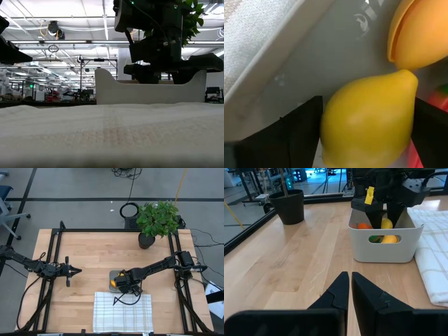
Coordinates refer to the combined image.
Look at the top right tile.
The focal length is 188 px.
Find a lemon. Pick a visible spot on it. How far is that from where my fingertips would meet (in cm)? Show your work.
Where the fingertips would meet: at (363, 104), depth ≈ 10.9 cm
Lemon: at (368, 119), depth ≈ 7.1 cm
Forward = object depth - fingertip depth = 7.1 - 10.9 = -3.8 cm
Right of the fingertips ≈ -0.2 cm
Down from the fingertips ≈ -0.1 cm
Distance = √(forward² + right² + down²) = √((-3.8)² + (-0.2)² + (-0.1)²) = 3.8 cm
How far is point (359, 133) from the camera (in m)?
0.071
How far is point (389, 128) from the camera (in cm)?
7.2
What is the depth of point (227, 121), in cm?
10.0
